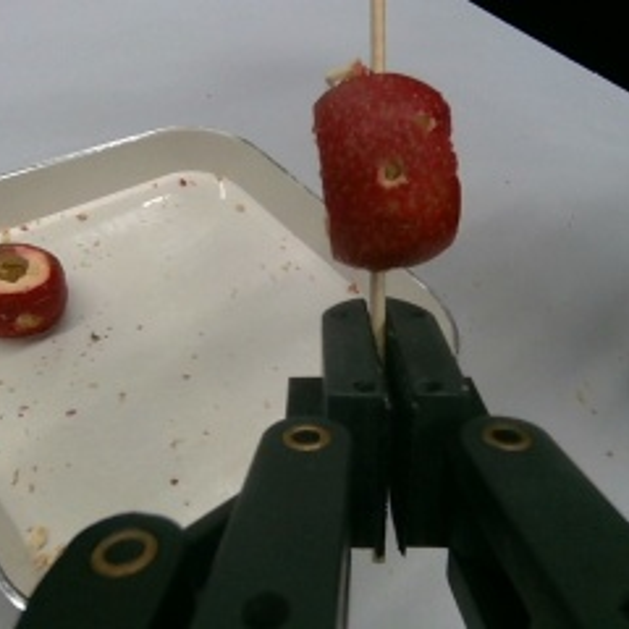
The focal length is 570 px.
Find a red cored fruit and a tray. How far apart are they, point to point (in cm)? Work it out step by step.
Red cored fruit: pixel (11, 281), depth ≈ 16.3 cm
Tray: pixel (79, 425), depth ≈ 15.7 cm
Offset in the image plane ≈ 4.6 cm
Depth offset = 16.3 - 15.7 = 0.6 cm
Distance = √(offset in the image plane² + depth offset²) = √(4.6² + 0.6²) = 4.6 cm
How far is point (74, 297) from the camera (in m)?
0.185
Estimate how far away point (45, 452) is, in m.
0.150
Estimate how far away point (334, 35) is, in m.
0.376
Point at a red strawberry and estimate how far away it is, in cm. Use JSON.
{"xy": [394, 137], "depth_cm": 6.9}
